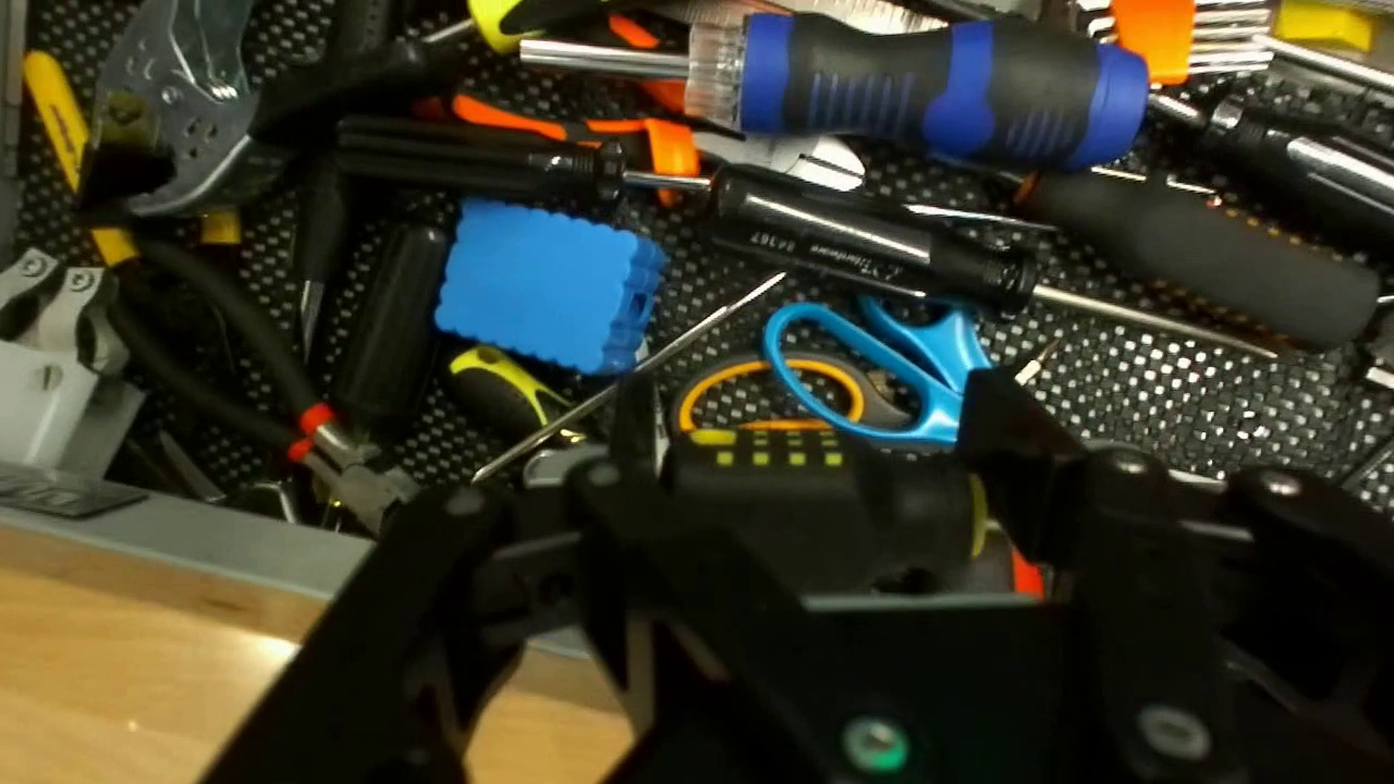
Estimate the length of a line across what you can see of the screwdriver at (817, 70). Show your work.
True size ~ 19.5 cm
Opposite edges: (525, 40), (1145, 105)
Size in pixels = sqrt((1145 - 525)**2 + (105 - 40)**2) = 623 px
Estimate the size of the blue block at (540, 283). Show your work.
True size ~ 7.4 cm
Opposite edges: (450, 259), (650, 314)
Size in pixels = sqrt((650 - 450)**2 + (314 - 259)**2) = 207 px
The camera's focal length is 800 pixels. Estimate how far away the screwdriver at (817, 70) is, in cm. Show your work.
Depth = focal length * true size / size in pixels = 800 * 19.5 / 623 = 25.0 cm
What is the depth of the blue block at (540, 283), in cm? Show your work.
Depth = focal length * true size / size in pixels = 800 * 7.4 / 207 = 28.6 cm
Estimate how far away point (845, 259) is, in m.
0.267
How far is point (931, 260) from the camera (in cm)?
26.1
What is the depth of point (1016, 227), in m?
0.275
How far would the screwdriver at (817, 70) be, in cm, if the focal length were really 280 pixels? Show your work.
Depth = focal length * true size / size in pixels = 280 * 19.5 / 623 = 8.8 cm
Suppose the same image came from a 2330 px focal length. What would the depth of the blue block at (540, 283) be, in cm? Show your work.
Depth = focal length * true size / size in pixels = 2330 * 7.4 / 207 = 83.3 cm
